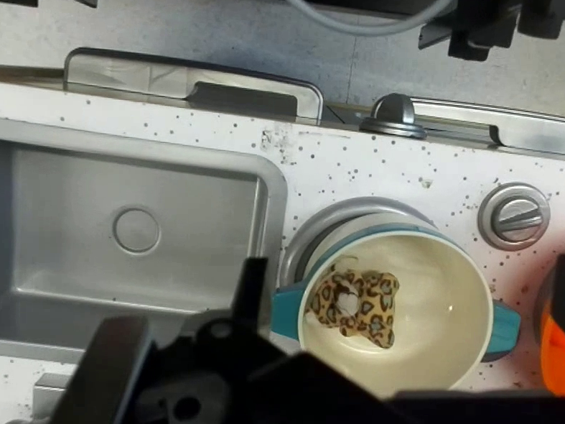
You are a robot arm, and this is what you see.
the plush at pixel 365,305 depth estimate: 38 centimetres.
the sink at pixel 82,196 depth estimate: 48 centimetres.
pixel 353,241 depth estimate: 33 centimetres.
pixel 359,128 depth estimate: 42 centimetres.
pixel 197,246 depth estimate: 49 centimetres.
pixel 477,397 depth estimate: 9 centimetres.
